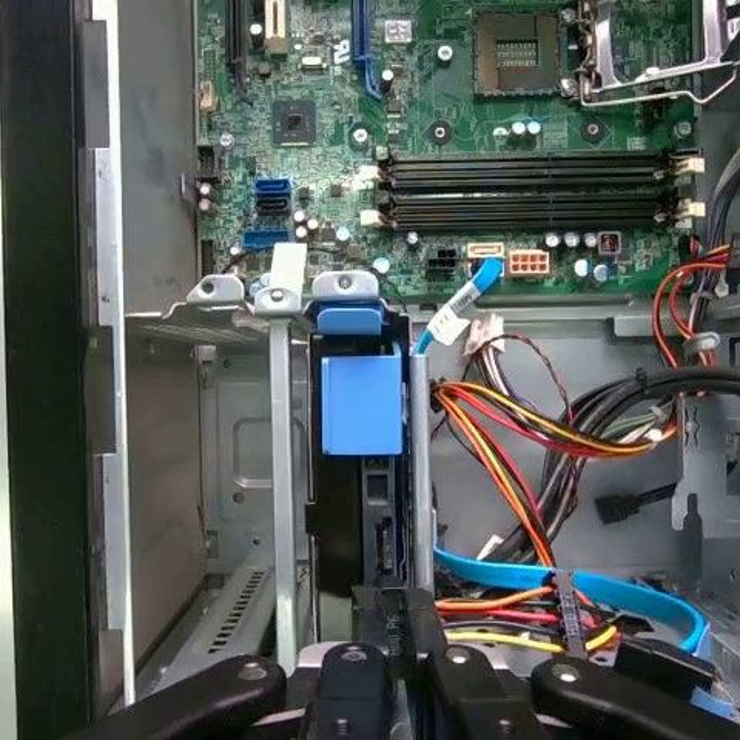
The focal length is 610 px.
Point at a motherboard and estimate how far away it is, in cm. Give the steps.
Location: (407, 137)
Edge pixels: (198, 148), (689, 148)
Size in pixels = 689 - 198 = 491 px
Actual size: about 24.1 cm
Depth = focal length * actual size / size in pixels = 610 * 24.1 / 491 = 29.9 cm
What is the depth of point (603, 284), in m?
0.300
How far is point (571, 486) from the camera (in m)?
0.256
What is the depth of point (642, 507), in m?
0.316
